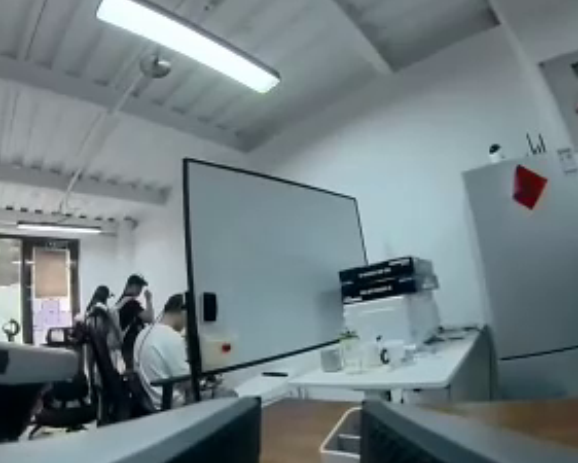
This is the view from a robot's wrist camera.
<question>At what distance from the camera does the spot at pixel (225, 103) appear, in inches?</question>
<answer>113 inches</answer>
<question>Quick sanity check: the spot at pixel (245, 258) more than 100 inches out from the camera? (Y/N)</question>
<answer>N</answer>
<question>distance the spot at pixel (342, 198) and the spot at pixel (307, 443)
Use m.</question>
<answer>1.61 metres</answer>
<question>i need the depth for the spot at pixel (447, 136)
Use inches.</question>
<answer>77 inches</answer>
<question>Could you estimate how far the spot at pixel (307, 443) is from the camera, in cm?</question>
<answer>58 centimetres</answer>
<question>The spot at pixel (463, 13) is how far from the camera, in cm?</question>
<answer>189 centimetres</answer>
